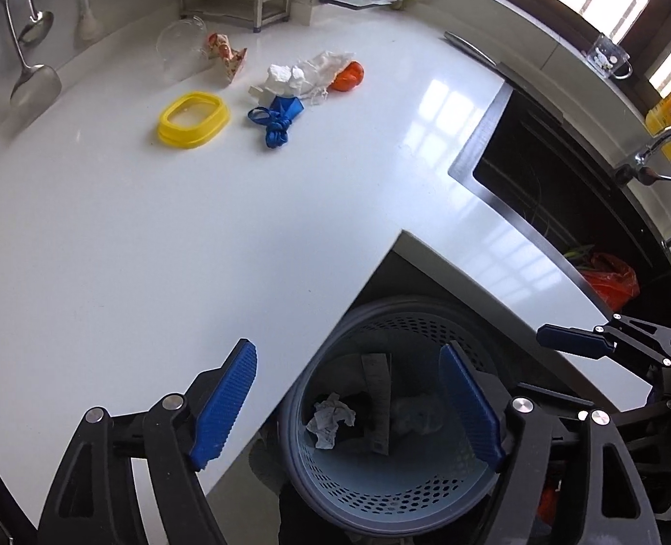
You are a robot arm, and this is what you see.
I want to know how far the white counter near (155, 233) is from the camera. 206 mm
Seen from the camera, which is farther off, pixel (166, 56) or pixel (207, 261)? pixel (166, 56)
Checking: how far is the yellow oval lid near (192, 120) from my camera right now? 254 mm
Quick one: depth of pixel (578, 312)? 247 mm
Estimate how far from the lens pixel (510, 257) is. 254 mm
